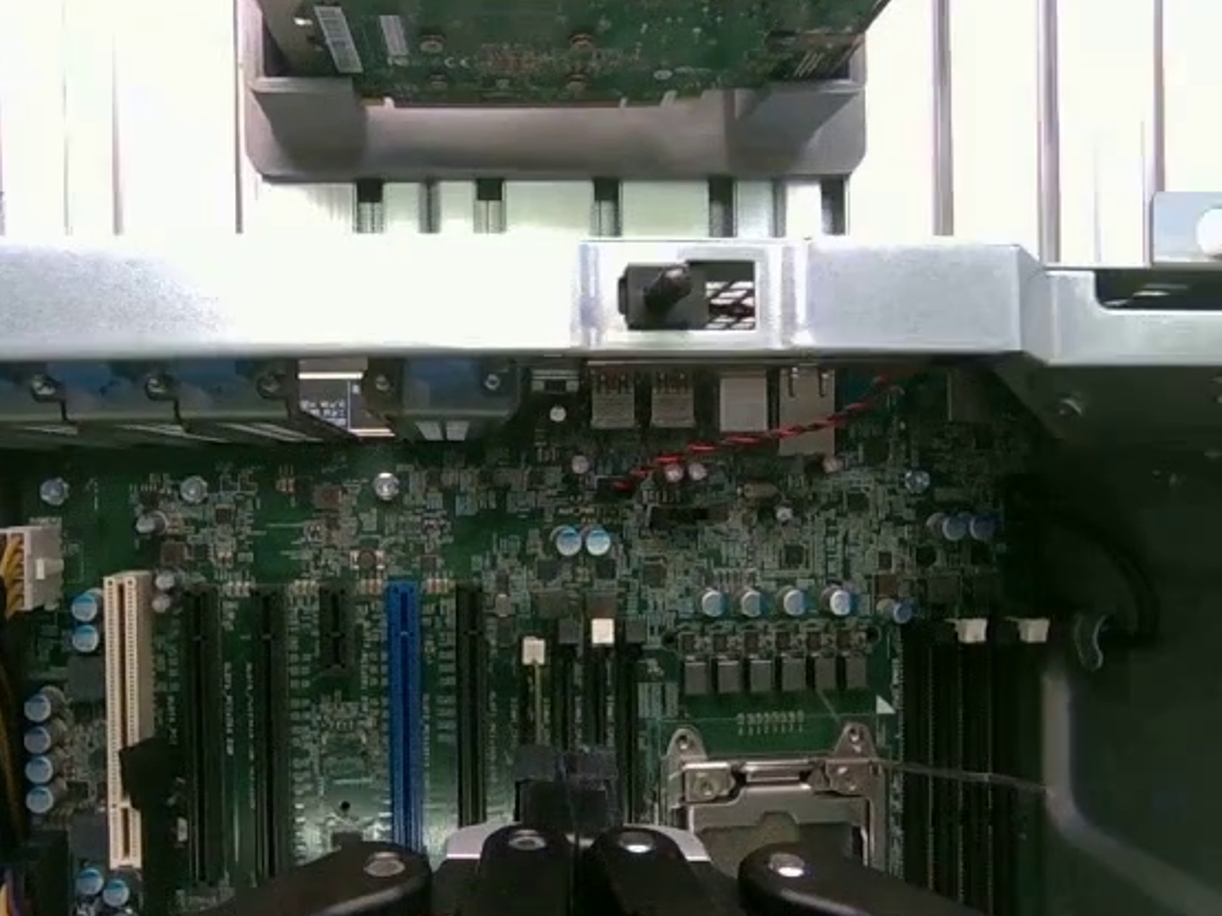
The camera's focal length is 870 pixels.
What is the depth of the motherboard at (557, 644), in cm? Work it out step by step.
True size ~ 30.3 cm
Endpoints: (25, 702), (999, 596)
Apparent size = sqrt((999 - 25)**2 + (702 - 596)**2) = 980 px
Depth = focal length * true size / apparent size = 870 * 30.3 / 980 = 26.9 cm
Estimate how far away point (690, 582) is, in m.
0.275
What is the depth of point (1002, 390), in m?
0.283
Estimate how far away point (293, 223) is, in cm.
28.5
